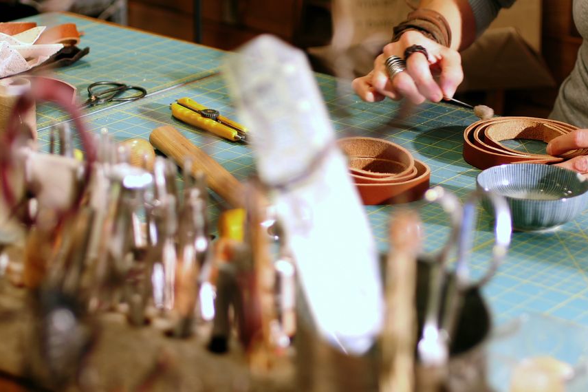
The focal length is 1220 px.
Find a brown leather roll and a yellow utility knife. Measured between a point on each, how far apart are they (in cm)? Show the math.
Brown leather roll: pixel (509, 129), depth ≈ 141.9 cm
Yellow utility knife: pixel (208, 120), depth ≈ 142.4 cm
Gap in the image plane ≈ 35.2 cm
Depth gap = 142.4 - 141.9 = 0.5 cm
Distance = √(gap in the image plane² + depth gap²) = √(35.2² + 0.5²) = 35.2 cm
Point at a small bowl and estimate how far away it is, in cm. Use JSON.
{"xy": [537, 193], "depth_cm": 124.9}
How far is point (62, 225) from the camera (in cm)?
98.0
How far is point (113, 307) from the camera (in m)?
0.965
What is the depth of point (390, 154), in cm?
131.5
